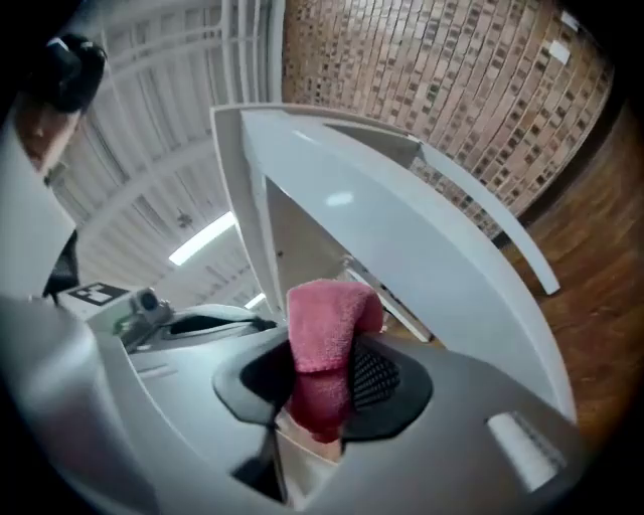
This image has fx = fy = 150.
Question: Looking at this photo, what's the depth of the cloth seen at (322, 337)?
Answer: 7.3 cm

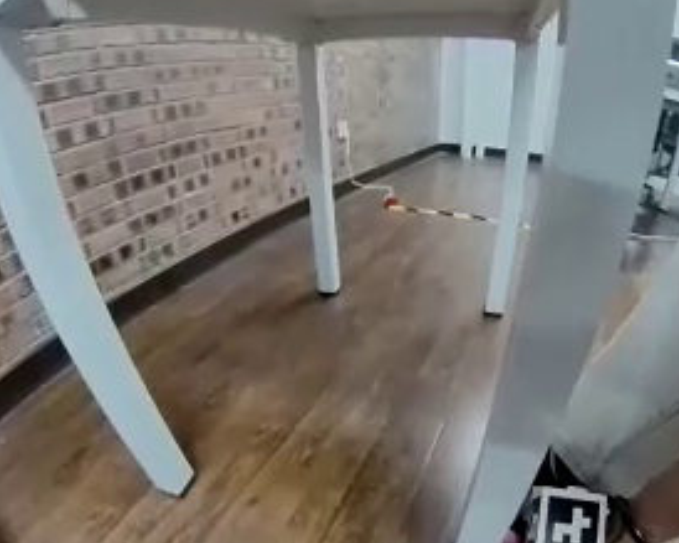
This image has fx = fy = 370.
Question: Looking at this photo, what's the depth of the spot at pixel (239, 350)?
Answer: 93.8 cm

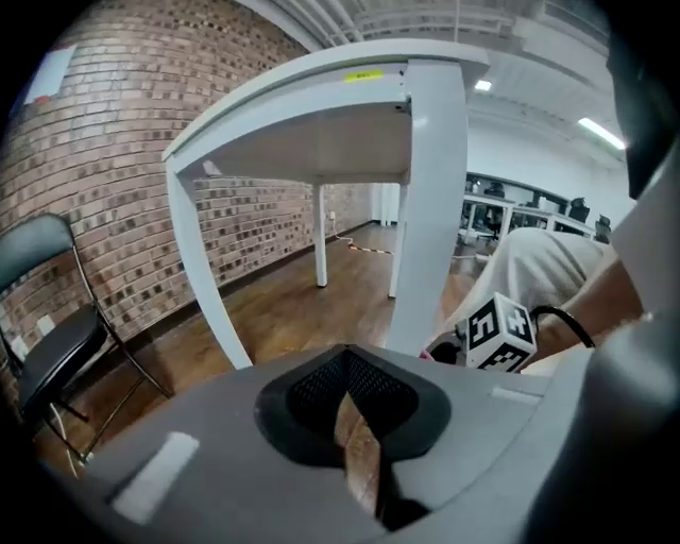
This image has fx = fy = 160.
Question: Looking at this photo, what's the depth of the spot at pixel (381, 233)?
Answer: 282.2 cm

